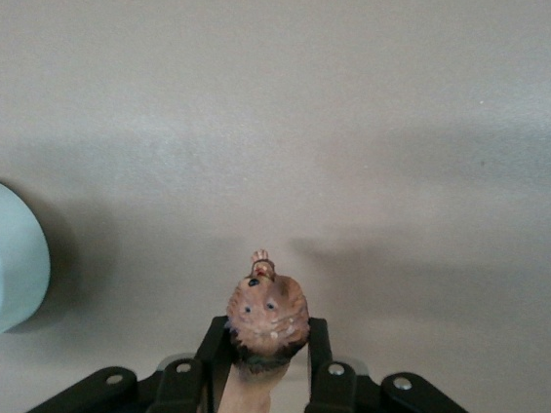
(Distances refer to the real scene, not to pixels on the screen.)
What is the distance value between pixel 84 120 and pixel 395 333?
0.241m

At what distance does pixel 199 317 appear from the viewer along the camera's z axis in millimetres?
254

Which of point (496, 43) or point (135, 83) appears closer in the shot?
point (496, 43)

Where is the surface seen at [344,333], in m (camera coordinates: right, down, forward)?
(0.044, 0.081, 0.237)

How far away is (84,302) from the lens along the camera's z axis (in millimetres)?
270

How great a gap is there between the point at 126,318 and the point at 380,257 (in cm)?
17.8

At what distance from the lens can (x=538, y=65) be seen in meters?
0.194

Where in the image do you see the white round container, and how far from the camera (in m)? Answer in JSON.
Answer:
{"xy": [3, 257], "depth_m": 0.240}

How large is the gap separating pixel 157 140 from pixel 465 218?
19.3 centimetres

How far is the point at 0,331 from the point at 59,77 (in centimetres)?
17.5

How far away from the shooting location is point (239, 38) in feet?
0.733

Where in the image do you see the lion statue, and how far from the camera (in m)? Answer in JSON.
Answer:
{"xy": [267, 316], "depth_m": 0.130}

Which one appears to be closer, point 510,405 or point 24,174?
point 510,405

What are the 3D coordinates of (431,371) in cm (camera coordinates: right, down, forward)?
(9.8, 10.3, 22.9)

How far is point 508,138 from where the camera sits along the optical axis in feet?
0.663

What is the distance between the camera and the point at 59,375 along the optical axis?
0.284 metres

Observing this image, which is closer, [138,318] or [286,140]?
[286,140]

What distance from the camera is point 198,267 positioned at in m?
0.249

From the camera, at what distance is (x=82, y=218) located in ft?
0.854
